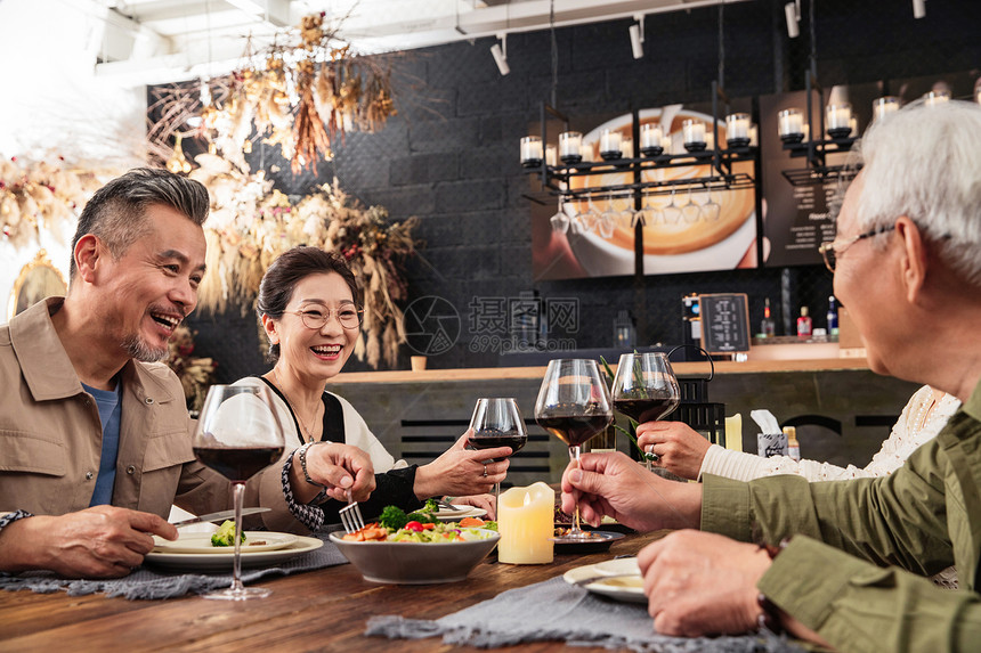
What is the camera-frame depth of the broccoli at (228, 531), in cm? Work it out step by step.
Edges: (211, 537), (245, 537)
Real span parallel to the image plane ≈ 5.3 cm
Apparent span = 245 - 211 = 34 px
Focal length ≈ 920 px
Depth = focal length × real span / apparent span = 920 × 5.3 / 34 = 143.4 cm
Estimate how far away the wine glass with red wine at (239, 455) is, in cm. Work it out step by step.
Edges: (239, 384), (239, 600)
Real span parallel to the image plane ≈ 27.9 cm
Apparent span = 600 - 384 = 216 px
Depth = focal length × real span / apparent span = 920 × 27.9 / 216 = 118.8 cm
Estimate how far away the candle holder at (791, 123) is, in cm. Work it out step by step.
Edges: (791, 108), (791, 143)
Real span parallel to the image plane ≈ 19.1 cm
Apparent span = 143 - 108 = 35 px
Depth = focal length × real span / apparent span = 920 × 19.1 / 35 = 502.1 cm
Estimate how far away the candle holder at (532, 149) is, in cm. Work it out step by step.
Edges: (530, 135), (530, 167)
Real span parallel to the image plane ≈ 18.5 cm
Apparent span = 167 - 135 = 32 px
Depth = focal length × real span / apparent span = 920 × 18.5 / 32 = 531.9 cm
